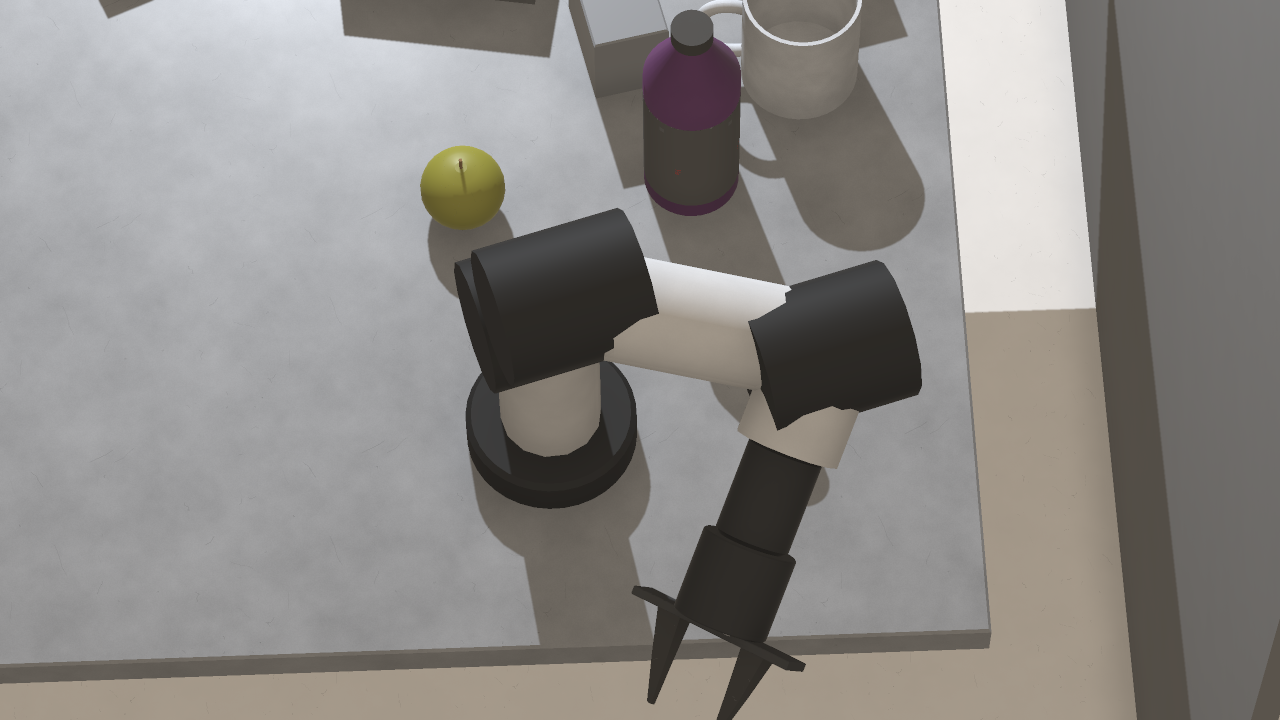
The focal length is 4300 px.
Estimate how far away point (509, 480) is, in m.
3.003
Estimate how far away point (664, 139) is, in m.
3.061
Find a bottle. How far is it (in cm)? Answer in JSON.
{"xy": [691, 118], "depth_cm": 302.5}
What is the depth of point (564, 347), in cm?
275.1
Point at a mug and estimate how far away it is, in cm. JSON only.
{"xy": [796, 52], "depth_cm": 310.3}
